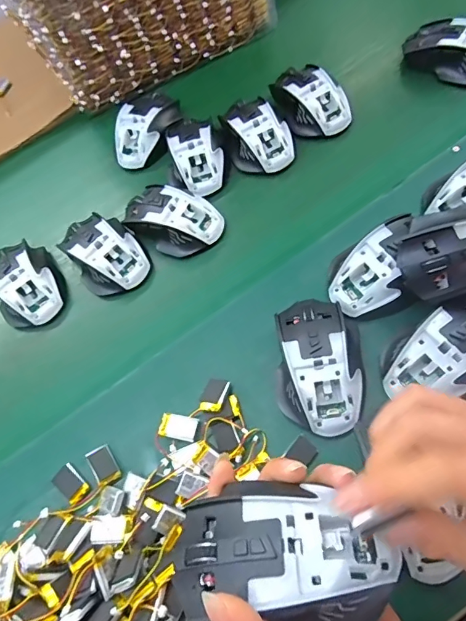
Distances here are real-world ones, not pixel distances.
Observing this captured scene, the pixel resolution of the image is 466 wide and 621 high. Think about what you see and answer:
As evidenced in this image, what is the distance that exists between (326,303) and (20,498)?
328mm

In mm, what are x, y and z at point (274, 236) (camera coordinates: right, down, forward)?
(45, -80, 476)

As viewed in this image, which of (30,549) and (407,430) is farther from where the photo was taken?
(30,549)

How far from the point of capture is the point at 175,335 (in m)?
0.455

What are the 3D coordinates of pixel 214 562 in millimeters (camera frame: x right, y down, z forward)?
(-10, 128, 223)

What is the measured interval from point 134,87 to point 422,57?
375 mm

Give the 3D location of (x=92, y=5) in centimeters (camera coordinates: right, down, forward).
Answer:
(-16.5, -35.9, 51.7)

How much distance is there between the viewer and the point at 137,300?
481 millimetres

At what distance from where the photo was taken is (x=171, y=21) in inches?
22.24

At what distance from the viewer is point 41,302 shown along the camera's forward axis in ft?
1.558

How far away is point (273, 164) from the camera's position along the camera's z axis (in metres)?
0.503

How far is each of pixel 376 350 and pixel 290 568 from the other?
0.224m

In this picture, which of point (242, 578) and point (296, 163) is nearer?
point (242, 578)

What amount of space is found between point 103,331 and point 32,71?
45.7cm

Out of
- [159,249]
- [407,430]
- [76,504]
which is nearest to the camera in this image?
[407,430]

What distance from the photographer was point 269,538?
0.710 ft

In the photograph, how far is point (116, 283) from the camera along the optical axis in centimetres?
46.7

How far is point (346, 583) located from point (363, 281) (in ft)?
0.832

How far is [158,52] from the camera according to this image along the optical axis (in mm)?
594

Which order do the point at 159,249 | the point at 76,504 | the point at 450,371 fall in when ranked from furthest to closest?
1. the point at 159,249
2. the point at 76,504
3. the point at 450,371

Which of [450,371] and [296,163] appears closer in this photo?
[450,371]

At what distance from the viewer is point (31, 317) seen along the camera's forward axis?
18.56 inches

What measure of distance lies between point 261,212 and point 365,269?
0.490 feet
